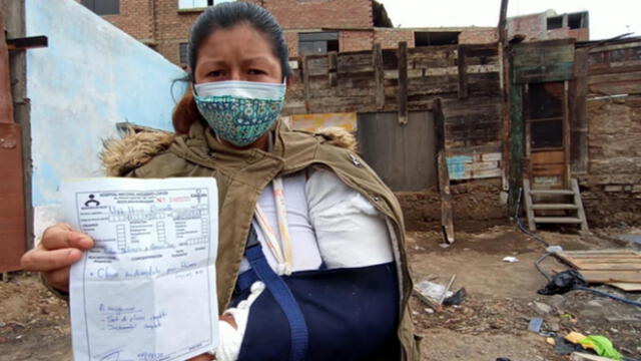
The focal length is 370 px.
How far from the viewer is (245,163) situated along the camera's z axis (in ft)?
3.34

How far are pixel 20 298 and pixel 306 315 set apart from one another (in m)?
4.05

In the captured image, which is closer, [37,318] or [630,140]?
[37,318]

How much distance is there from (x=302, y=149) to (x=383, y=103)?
19.9 ft

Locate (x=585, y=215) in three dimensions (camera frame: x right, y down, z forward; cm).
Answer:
(479, 63, 661)

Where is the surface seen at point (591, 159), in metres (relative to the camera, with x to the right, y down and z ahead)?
(4.90, -0.37, 6.60)

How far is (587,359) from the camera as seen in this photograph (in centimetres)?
255

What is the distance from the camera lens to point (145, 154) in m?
1.05

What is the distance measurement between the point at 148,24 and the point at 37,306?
443 inches

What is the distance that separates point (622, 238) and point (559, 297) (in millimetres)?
3310

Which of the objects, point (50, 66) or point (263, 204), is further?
point (50, 66)

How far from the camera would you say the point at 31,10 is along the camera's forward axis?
12.8ft

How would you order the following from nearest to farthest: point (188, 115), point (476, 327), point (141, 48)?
point (188, 115), point (476, 327), point (141, 48)

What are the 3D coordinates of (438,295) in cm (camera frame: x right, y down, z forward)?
(124, 121, 386)

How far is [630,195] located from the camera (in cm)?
658

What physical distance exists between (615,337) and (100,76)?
6455 mm

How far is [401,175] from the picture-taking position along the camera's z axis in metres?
7.02

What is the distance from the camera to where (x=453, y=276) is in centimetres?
452

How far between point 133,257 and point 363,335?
1.85ft

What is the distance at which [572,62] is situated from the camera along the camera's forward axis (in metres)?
6.46

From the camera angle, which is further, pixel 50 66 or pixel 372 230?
pixel 50 66

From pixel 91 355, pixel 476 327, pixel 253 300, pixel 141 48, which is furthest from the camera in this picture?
pixel 141 48

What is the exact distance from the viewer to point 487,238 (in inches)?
250
